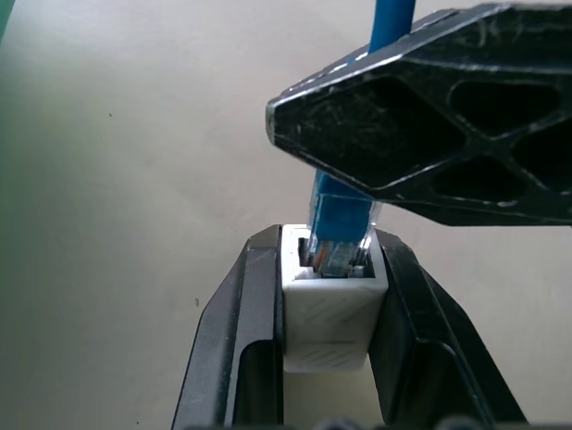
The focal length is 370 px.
What distance is there between point (167, 291) and the white coupler at (328, 314)? Answer in inches.
Answer: 1.9 in
From this vantage point, how far off is the white coupler at (328, 314)? Answer in inches.
Answer: Around 2.9 in.
How far is point (108, 370) from me, looking through this camera? Answer in inches.
Answer: Estimated at 3.4 in.
Which has the lower depth value, point (78, 32) or point (167, 291)?
Answer: Going with point (167, 291).
